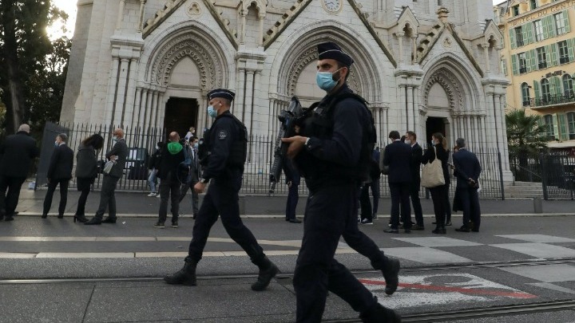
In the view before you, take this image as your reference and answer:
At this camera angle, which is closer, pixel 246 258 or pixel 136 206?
pixel 246 258

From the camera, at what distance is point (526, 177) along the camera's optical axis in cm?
2172

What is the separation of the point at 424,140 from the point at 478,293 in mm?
17805

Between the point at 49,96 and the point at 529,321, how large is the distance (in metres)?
33.4

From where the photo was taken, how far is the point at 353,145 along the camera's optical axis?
2.23 meters

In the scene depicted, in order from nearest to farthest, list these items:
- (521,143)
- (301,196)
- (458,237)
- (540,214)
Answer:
1. (458,237)
2. (540,214)
3. (301,196)
4. (521,143)

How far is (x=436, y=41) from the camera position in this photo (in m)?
20.4

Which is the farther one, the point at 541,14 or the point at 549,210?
the point at 541,14

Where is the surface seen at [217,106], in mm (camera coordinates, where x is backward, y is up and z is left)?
(-4078, 642, 814)

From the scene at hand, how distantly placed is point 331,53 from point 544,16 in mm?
45666

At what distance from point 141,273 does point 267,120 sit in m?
13.4

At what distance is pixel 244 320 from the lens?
9.28ft

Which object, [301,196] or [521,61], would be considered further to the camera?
[521,61]

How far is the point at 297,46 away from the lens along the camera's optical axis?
18266mm

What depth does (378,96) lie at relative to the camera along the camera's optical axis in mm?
19016

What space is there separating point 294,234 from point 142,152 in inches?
358

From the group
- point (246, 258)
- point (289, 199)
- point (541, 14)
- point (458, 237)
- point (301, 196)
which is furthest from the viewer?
point (541, 14)

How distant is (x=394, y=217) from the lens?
24.4ft

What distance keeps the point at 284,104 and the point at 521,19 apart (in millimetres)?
36023

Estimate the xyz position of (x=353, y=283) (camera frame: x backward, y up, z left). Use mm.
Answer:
(-2396, -836, -451)

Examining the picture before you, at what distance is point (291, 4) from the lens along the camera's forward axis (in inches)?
791

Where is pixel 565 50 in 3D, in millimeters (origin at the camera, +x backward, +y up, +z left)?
(-35062, 11115, -27867)

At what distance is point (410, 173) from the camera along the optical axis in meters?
7.36
